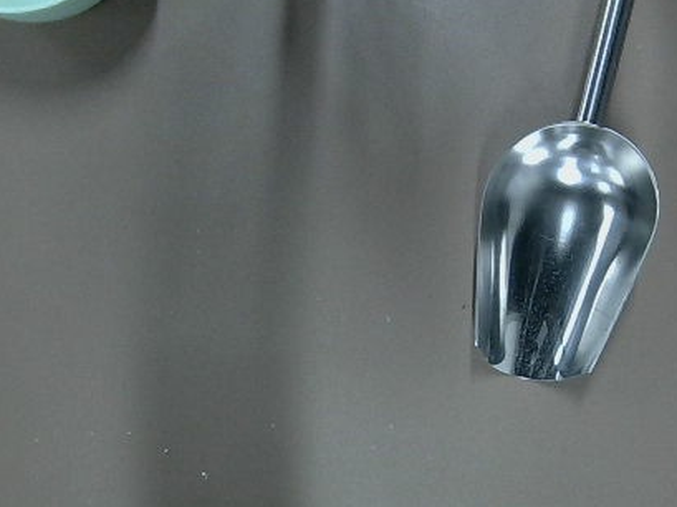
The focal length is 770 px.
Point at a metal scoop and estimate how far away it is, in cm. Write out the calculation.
Location: (570, 196)
Edge pixels: (519, 142), (657, 199)
Apparent size = √((657 - 519)² + (199 - 142)²) = 149 px
Real size ≈ 8.2 cm
Depth = focal length · real size / apparent size = 770 · 8.2 / 149 = 42.4 cm
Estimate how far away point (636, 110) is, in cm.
46.5
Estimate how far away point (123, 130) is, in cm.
46.1
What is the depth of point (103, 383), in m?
0.45
